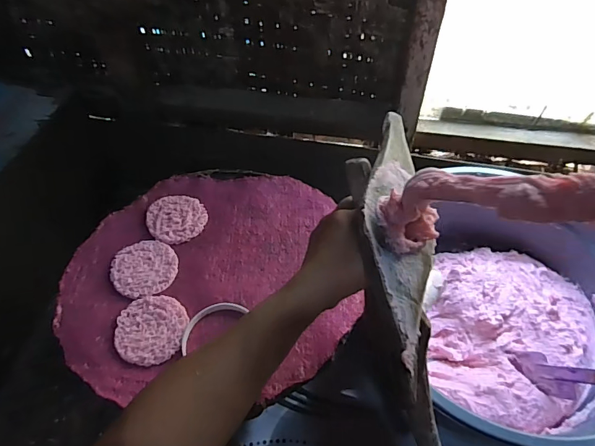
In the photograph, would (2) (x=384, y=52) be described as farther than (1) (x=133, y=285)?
Yes

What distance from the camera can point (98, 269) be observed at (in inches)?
20.11

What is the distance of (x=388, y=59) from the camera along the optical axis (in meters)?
0.77

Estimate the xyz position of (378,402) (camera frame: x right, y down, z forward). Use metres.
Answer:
(0.118, 0.261, 0.596)

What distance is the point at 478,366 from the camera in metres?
0.62

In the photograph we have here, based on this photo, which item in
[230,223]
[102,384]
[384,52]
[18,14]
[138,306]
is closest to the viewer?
[102,384]

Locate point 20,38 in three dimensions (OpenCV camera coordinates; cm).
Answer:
(-59.7, -39.8, 88.5)

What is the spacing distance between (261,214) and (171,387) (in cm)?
30.5

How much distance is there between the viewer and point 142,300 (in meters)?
0.49

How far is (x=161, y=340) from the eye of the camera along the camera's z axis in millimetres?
454

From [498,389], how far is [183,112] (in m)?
0.77

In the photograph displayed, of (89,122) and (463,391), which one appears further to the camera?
(89,122)

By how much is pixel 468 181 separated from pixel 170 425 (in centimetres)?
26.9

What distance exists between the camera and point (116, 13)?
0.60 metres

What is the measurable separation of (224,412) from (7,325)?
550mm

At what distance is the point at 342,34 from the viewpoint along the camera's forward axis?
757mm

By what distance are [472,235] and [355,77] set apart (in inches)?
15.09

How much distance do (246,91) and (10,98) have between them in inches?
16.87

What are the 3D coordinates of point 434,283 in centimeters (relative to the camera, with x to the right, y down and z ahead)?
(14.7, 6.6, 44.2)

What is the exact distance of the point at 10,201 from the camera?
0.61m

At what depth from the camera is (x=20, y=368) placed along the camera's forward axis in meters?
0.63

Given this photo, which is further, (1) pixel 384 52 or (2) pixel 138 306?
(1) pixel 384 52

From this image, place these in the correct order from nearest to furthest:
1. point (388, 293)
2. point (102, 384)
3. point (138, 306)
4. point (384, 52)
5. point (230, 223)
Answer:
1. point (388, 293)
2. point (102, 384)
3. point (138, 306)
4. point (230, 223)
5. point (384, 52)
